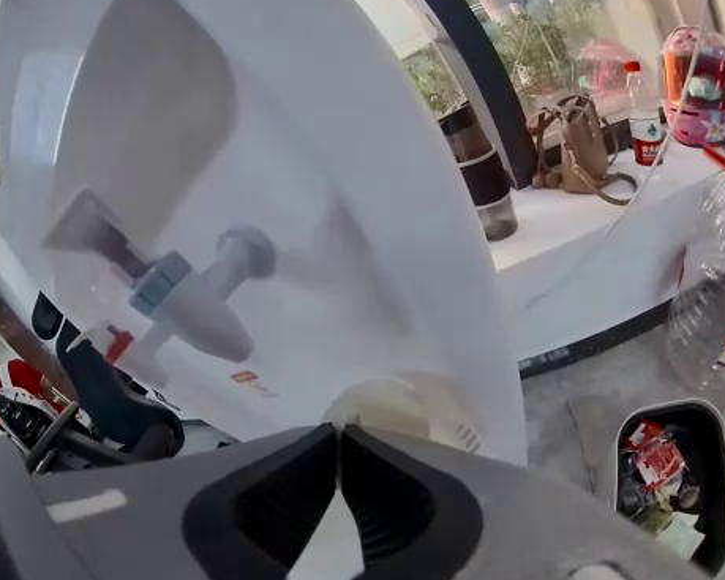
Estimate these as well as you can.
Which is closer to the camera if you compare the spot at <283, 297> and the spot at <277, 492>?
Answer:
the spot at <277, 492>
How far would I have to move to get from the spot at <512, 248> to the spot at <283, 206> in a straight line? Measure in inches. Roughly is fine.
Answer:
around 17in
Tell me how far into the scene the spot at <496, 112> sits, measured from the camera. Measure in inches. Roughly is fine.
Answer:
around 16in
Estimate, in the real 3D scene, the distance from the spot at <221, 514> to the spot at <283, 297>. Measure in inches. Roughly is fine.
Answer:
around 4in
